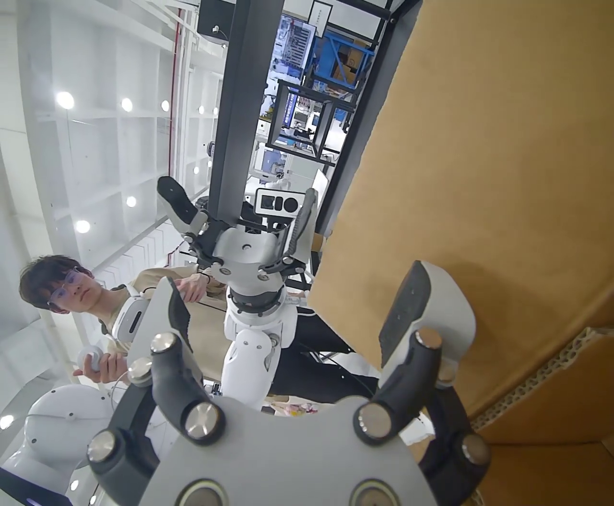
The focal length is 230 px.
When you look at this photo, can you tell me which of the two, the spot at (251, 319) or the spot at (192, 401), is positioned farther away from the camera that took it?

the spot at (251, 319)

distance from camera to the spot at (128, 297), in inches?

32.1 inches

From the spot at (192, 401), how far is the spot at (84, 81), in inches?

189.3 inches

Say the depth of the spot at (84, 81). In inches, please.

115.5 inches

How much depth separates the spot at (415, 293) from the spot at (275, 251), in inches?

5.2 inches

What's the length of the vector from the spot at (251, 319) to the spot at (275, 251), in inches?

5.1 inches

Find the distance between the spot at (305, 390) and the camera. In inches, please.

34.4 inches

